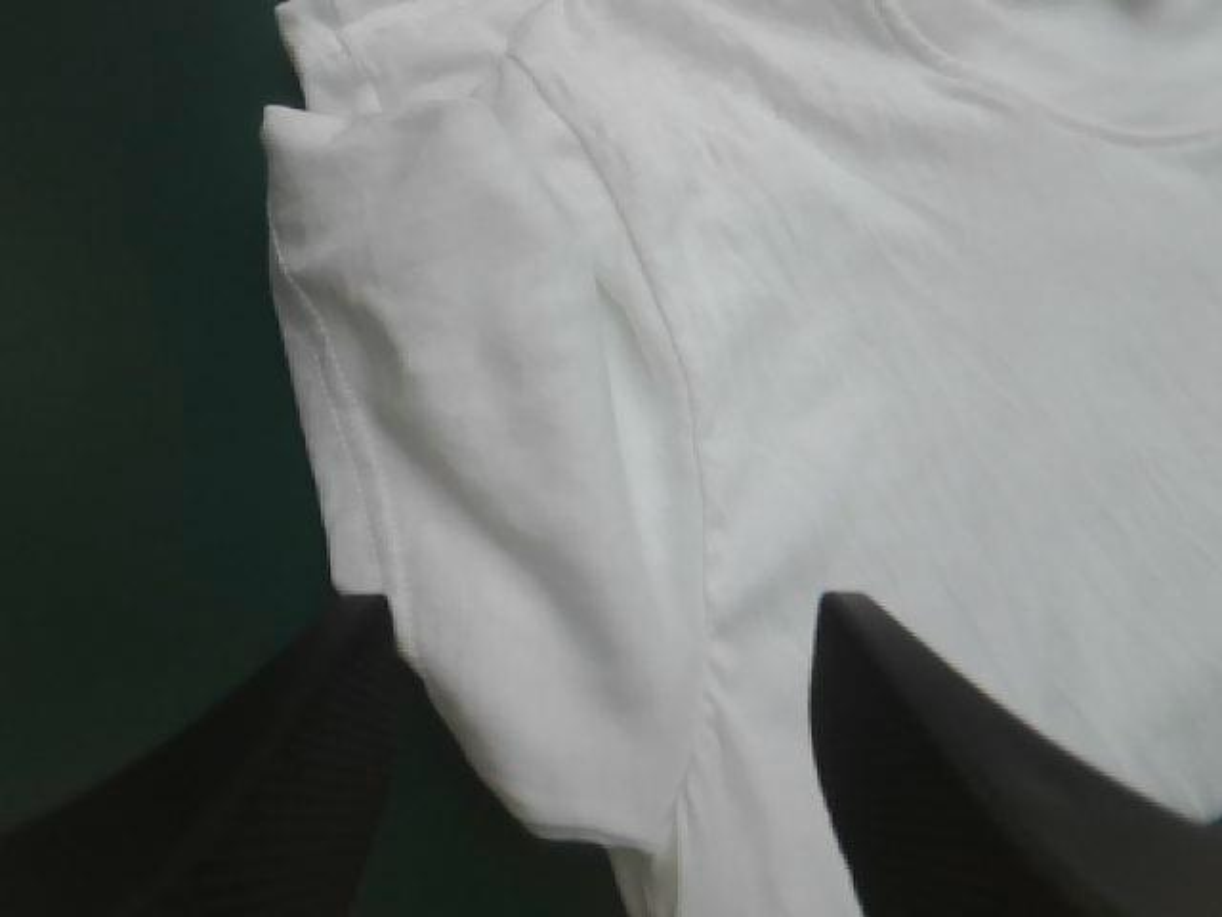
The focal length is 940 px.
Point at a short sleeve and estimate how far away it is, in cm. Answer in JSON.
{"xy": [485, 363], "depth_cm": 21.3}
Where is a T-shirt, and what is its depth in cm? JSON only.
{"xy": [701, 316], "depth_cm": 23.8}
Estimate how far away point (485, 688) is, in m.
0.203
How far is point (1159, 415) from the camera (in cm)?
24.2
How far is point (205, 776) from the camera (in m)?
0.077
